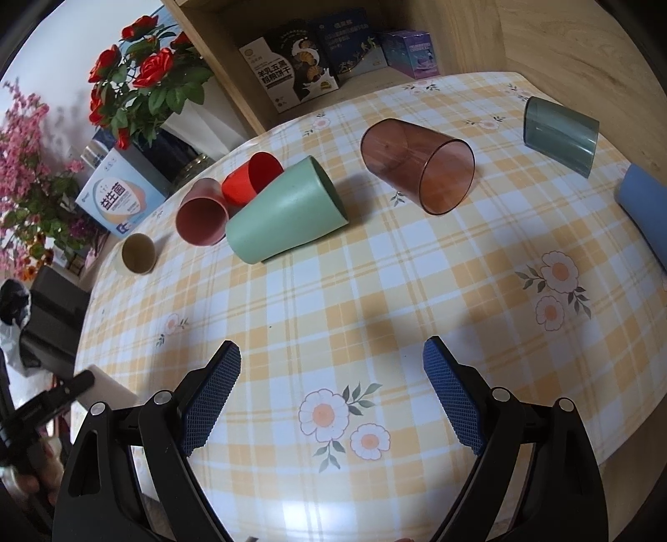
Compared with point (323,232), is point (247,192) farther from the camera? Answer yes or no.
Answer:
yes
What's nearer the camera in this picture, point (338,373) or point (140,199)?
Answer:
point (338,373)
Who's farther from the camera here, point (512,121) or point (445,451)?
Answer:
point (512,121)
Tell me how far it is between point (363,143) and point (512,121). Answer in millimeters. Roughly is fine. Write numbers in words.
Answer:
two hundred thirty-five millimetres
